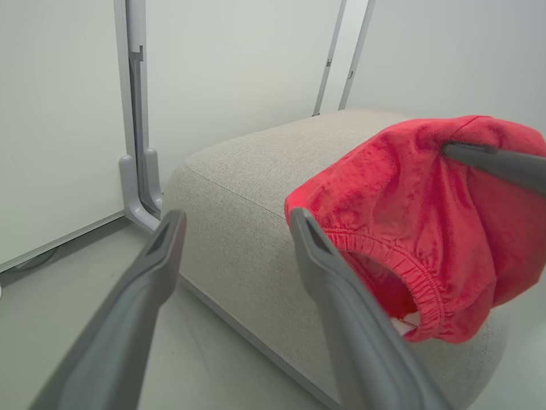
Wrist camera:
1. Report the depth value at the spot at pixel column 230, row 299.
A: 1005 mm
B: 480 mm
B: 480 mm
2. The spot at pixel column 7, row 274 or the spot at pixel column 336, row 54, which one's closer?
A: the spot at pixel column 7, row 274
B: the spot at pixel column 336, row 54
A: the spot at pixel column 7, row 274
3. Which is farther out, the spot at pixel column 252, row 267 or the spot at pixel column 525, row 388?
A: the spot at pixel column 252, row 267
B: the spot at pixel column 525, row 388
B: the spot at pixel column 525, row 388
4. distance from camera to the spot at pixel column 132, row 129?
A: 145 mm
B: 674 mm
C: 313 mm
B: 674 mm
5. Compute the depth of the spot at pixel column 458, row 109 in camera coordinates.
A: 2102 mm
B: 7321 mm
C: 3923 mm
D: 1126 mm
D: 1126 mm
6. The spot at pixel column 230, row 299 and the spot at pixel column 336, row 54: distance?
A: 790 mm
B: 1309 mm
B: 1309 mm
